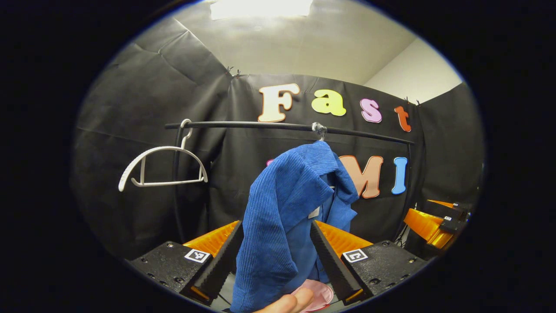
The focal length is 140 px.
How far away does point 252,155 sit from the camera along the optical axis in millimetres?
758

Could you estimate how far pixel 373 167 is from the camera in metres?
0.71

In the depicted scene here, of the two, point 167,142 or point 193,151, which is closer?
point 167,142

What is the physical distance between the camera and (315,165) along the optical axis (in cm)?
24.6

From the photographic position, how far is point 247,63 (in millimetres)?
1516

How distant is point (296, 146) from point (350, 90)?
630 mm

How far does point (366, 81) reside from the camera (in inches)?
65.67

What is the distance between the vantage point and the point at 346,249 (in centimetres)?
7.4

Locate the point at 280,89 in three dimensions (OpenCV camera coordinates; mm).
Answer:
(16, -488, 767)

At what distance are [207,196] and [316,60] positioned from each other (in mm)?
2150

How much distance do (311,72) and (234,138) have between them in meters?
1.81

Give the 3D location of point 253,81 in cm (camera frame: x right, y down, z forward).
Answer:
(-16.6, -61.0, 81.8)

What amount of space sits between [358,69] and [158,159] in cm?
251.9

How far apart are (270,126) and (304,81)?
0.72 m

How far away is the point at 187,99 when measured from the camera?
0.47m

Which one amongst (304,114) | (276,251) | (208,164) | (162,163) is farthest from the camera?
(304,114)

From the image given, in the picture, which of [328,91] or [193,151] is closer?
[193,151]

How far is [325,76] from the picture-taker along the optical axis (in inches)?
68.29

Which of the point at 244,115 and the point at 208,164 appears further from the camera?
the point at 244,115

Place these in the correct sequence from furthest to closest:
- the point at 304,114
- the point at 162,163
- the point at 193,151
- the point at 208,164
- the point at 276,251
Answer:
1. the point at 304,114
2. the point at 208,164
3. the point at 193,151
4. the point at 162,163
5. the point at 276,251

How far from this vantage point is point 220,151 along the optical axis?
72.6 cm

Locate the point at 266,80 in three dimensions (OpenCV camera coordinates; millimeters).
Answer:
(-75, -607, 811)

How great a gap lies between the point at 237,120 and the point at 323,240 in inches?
31.34
